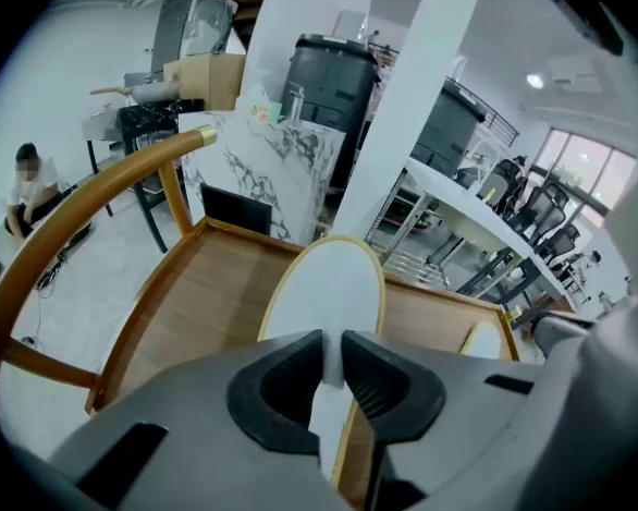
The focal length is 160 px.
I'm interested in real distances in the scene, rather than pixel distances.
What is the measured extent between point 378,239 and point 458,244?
60.1 centimetres

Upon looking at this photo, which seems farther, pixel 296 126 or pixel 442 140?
pixel 442 140

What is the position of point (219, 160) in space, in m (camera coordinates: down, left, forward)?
(-0.263, 0.283, 0.386)

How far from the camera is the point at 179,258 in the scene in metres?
0.18

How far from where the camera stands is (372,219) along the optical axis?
2.804 feet

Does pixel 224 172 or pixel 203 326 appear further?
pixel 224 172

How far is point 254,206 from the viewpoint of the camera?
1.509 feet

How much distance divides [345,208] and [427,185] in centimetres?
45.8

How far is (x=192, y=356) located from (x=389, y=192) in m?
0.88

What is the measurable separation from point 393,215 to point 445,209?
1.331 ft

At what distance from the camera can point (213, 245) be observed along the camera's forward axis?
0.701ft

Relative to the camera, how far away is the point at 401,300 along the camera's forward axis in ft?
0.75

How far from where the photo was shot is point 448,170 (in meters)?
0.81

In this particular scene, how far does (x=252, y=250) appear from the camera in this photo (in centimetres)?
22.5

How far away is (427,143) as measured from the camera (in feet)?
2.43

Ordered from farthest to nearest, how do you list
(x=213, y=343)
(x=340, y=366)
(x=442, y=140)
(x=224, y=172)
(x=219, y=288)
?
(x=442, y=140)
(x=224, y=172)
(x=219, y=288)
(x=213, y=343)
(x=340, y=366)

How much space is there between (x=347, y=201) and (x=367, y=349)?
2.698ft

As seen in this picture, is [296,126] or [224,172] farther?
[296,126]

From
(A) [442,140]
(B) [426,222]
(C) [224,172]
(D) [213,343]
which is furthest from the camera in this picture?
(B) [426,222]

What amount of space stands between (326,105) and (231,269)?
3.499 ft

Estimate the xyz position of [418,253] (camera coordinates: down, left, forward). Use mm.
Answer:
(-14, -749, 1110)

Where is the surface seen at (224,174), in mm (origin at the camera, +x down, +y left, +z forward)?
(-230, 274, 412)

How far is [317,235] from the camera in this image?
1048mm
